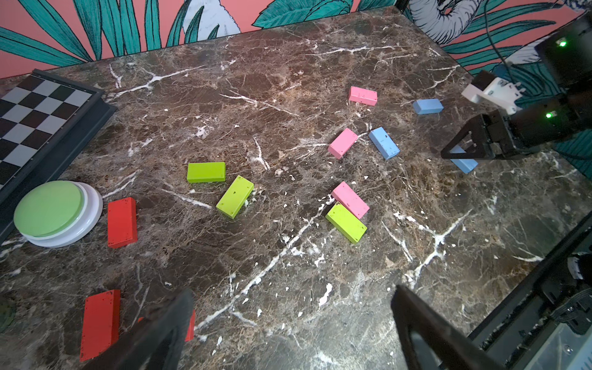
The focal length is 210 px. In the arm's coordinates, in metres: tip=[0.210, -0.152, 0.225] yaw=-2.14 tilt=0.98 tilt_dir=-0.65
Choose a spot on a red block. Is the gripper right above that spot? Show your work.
Red block: at (101, 306)
Going straight down, the gripper lands at: (270, 300)
Error right in the picture ~ -0.200 m
Error up in the picture ~ -0.007 m
Picture right, in the arm's axes = (cos(yaw), sin(yaw)) = (cos(-2.14), sin(-2.14)) = (-0.539, -0.842)
Picture up, in the arm's axes = (-sin(yaw), cos(yaw)) = (0.842, -0.539)
Move = error right * picture right + error up * picture up = -0.200 * (-0.539, -0.842) + (-0.007) * (0.842, -0.539) = (0.102, 0.172) m
Goal = tip + move = (0.210, -0.152) + (0.102, 0.172) = (0.312, 0.020) m
Distance to move = sqrt(0.102**2 + 0.172**2) = 0.200 m
Lined up (within 0.02 m)? 0.200 >= 0.02, so no
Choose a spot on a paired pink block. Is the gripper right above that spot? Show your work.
Paired pink block: at (344, 194)
Going straight down, the gripper lands at: (270, 300)
Error right in the picture ~ 0.115 m
Error up in the picture ~ 0.146 m
Picture right, in the arm's axes = (cos(yaw), sin(yaw)) = (cos(-2.14), sin(-2.14)) = (-0.539, -0.842)
Picture up, in the arm's axes = (-sin(yaw), cos(yaw)) = (0.842, -0.539)
Move = error right * picture right + error up * picture up = 0.115 * (-0.539, -0.842) + 0.146 * (0.842, -0.539) = (0.061, -0.176) m
Goal = tip + move = (0.210, -0.152) + (0.061, -0.176) = (0.271, -0.328) m
Distance to move = sqrt(0.061**2 + (-0.176)**2) = 0.186 m
Lined up (within 0.02 m)? 0.186 >= 0.02, so no
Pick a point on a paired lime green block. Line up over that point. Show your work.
Paired lime green block: at (340, 216)
Going straight down, the gripper lands at: (270, 300)
Error right in the picture ~ 0.104 m
Error up in the picture ~ 0.110 m
Picture right, in the arm's axes = (cos(yaw), sin(yaw)) = (cos(-2.14), sin(-2.14)) = (-0.539, -0.842)
Picture up, in the arm's axes = (-sin(yaw), cos(yaw)) = (0.842, -0.539)
Move = error right * picture right + error up * picture up = 0.104 * (-0.539, -0.842) + 0.110 * (0.842, -0.539) = (0.037, -0.147) m
Goal = tip + move = (0.210, -0.152) + (0.037, -0.147) = (0.247, -0.299) m
Distance to move = sqrt(0.037**2 + (-0.147)**2) = 0.152 m
Lined up already (within 0.02 m)? 0.152 >= 0.02, so no
